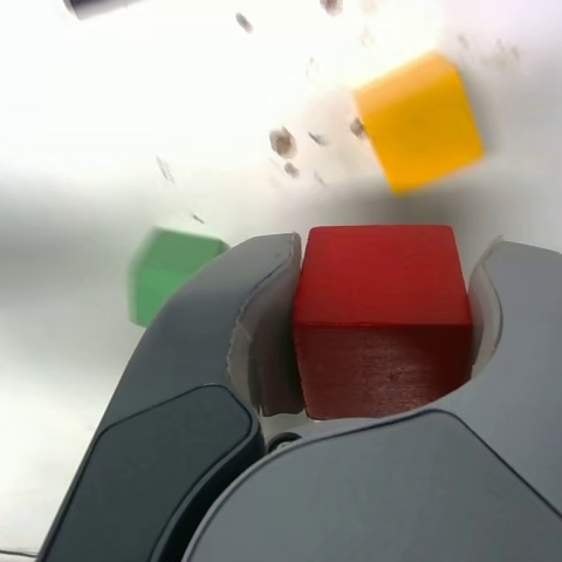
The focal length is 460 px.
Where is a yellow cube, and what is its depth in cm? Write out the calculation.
Position in the image: (416, 114)
Edge pixels: (372, 144), (467, 101)
Apparent size = √((467 − 372)² + (144 − 101)²) = 104 px
Actual size ≈ 3.9 cm
Depth = focal length × actual size / apparent size = 460 × 3.9 / 104 = 17.2 cm
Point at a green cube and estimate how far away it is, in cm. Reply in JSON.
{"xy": [171, 256], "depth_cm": 24.2}
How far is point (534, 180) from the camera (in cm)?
23.4
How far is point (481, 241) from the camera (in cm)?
25.5
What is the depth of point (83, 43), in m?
0.206
